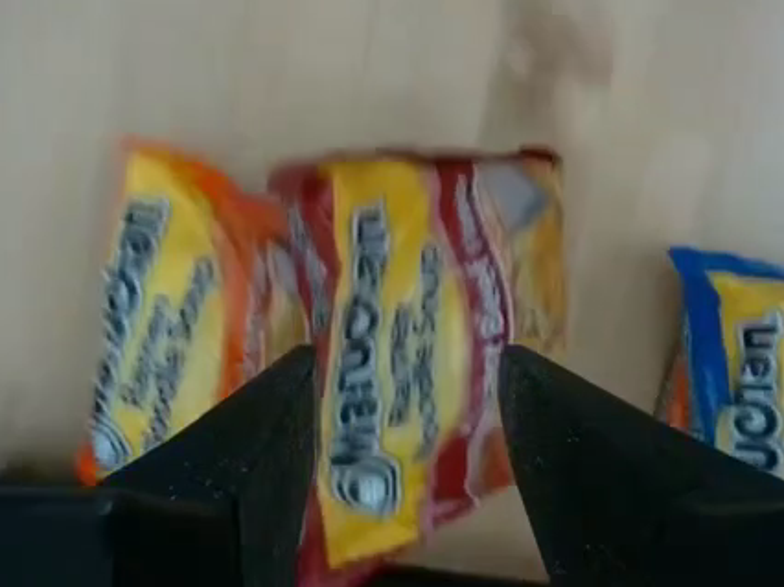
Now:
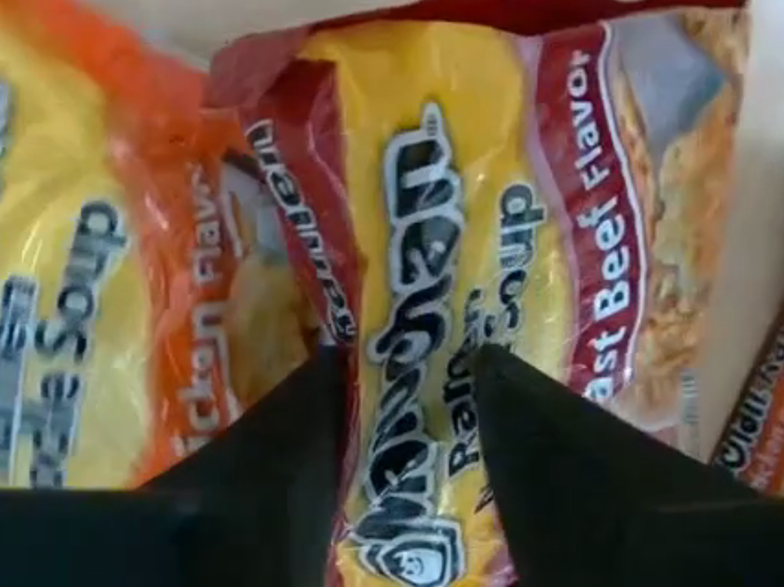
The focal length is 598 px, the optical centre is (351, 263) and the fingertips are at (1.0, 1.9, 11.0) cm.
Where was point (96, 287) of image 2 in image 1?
[199, 303]
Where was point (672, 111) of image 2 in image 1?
[518, 215]
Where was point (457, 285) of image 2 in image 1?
[389, 291]
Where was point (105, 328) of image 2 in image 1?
[202, 326]
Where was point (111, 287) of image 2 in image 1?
[206, 304]
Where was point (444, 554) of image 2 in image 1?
[387, 484]
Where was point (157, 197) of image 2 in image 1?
[235, 258]
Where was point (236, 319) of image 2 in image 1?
[267, 322]
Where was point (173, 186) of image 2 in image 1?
[244, 253]
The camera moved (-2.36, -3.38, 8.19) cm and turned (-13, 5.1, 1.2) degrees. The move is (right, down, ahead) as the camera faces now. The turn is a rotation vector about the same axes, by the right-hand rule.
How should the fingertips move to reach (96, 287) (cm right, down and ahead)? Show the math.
Same point in image 1: (199, 303)
Lens distortion: small
Corrected for the turn = (199, 303) rotated by (13, -5.1, -1.2) degrees = (138, 169)
Parallax in y = 169 - 287 = -118 px
Pixels from centre = 169 - 263 = -94 px
Depth = (focal length × move down - pixels from centre × move ahead) / parallax = (598 × (-3.38) - (-94) × 8.19) / (-118) = (-2021.24 - (-769.86)) / (-118) = -1251.38 / (-118) = 10.6 cm
Right of the camera = (x - centre x) × depth / focal length = (96 - 351) × 10.6 / 598 = -4.5 cm
Down from the camera = (y - centre y) × depth / focal length = (287 - 263) × 10.6 / 598 = 0.4 cm
From the fingertips = (right, down, depth) - fingertips = (-4.5, 0.4, 10.6) - (1.0, 1.9, 11.0) = (-5.5, -1.5, -0.4) cm
Between the fingers? no
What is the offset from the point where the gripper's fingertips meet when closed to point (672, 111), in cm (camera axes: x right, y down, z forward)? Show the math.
Same point in image 1: (518, 215)
Lens distortion: small
Corrected for the turn = (518, 215) rotated by (13, -5.1, -1.2) degrees = (465, 73)
Parallax in x = 465 - 672 = -207 px
Pixels from centre = 465 - 351 = 114 px
Depth = (focal length × move right - pixels from centre × move ahead) / parallax = (598 × (-2.36) - 114 × 8.19) / (-207) = (-1411.28 - 933.66) / (-207) = -2344.94 / (-207) = 11.3 cm
Right of the camera = (x - centre x) × depth / focal length = (672 - 351) × 11.3 / 598 = 6.1 cm
Down from the camera = (y - centre y) × depth / focal length = (111 - 263) × 11.3 / 598 = -2.9 cm
From the fingertips = (right, down, depth) - fingertips = (6.1, -2.9, 11.3) - (1.0, 1.9, 11.0) = (5.1, -4.8, 0.3) cm
Between the fingers? no
